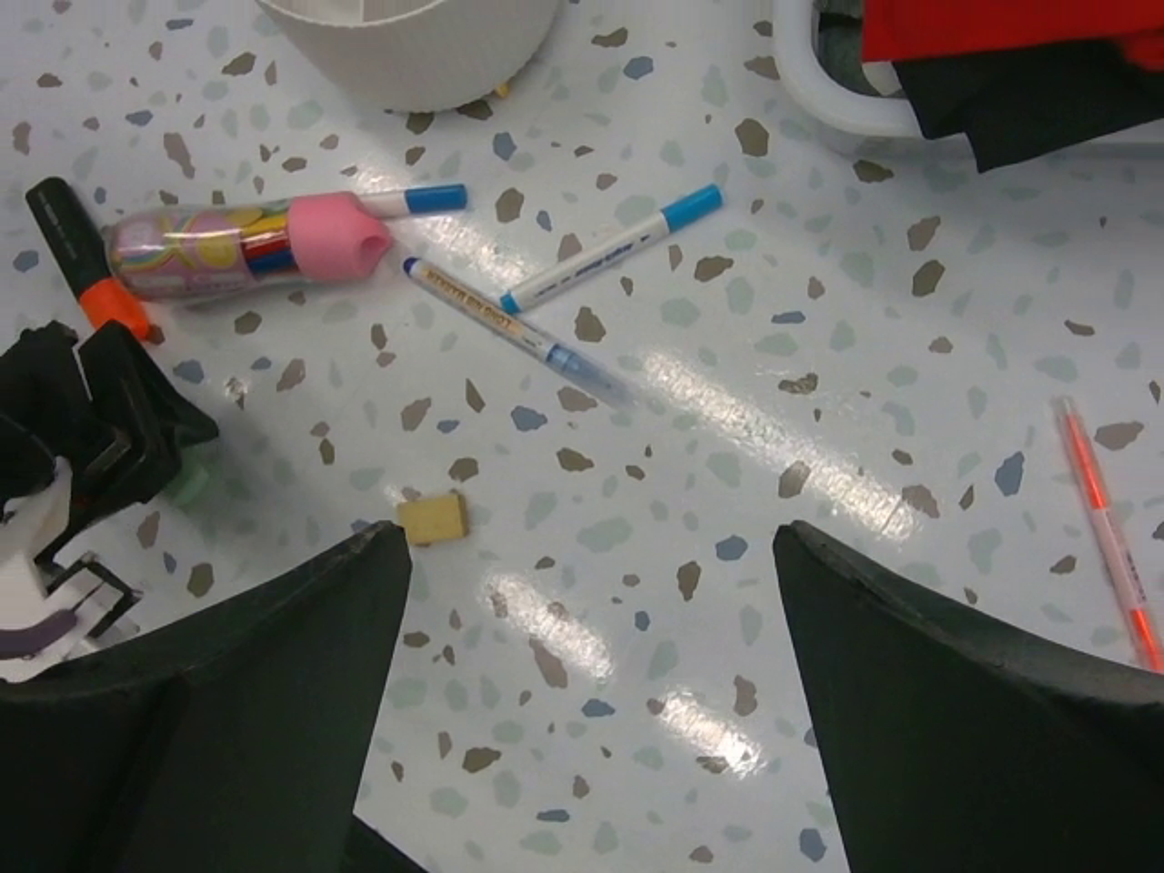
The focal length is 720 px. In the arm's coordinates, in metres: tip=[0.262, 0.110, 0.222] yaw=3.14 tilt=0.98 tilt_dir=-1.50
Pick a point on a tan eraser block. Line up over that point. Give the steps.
Tan eraser block: pixel (433, 519)
Spot straight below the gripper: (638, 523)
Offset right in the image ≈ -0.102 m
Offset up in the image ≈ 0.002 m
Image right, in the arm's axes = (cos(yaw), sin(yaw)) = (cos(3.14), sin(3.14)) = (-1.000, 0.002)
Image up, in the arm's axes = (-sin(yaw), cos(yaw)) = (-0.002, -1.000)
Move = offset right × image right + offset up × image up = -0.102 × (-1.000, 0.002) + 0.002 × (-0.002, -1.000) = (0.102, -0.002) m
Target = tip + move = (0.262, 0.110) + (0.102, -0.002) = (0.364, 0.108) m
Length of the move = √(0.102² + (-0.002)²) = 0.102 m
Lined up before moving (within 0.02 m)? 0.102 ≥ 0.02, so no
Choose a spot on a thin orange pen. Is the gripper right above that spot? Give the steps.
Thin orange pen: pixel (1121, 571)
Spot straight below the gripper: (638, 523)
Offset right in the image ≈ 0.225 m
Offset up in the image ≈ -0.024 m
Image right, in the arm's axes = (cos(yaw), sin(yaw)) = (cos(3.14), sin(3.14)) = (-1.000, 0.002)
Image up, in the arm's axes = (-sin(yaw), cos(yaw)) = (-0.002, -1.000)
Move = offset right × image right + offset up × image up = 0.225 × (-1.000, 0.002) + (-0.024) × (-0.002, -1.000) = (-0.225, 0.024) m
Target = tip + move = (0.262, 0.110) + (-0.225, 0.024) = (0.037, 0.134) m
Length of the move = √((-0.225)² + 0.024²) = 0.226 m
Lined up (within 0.02 m)? 0.226 ≥ 0.02, so no
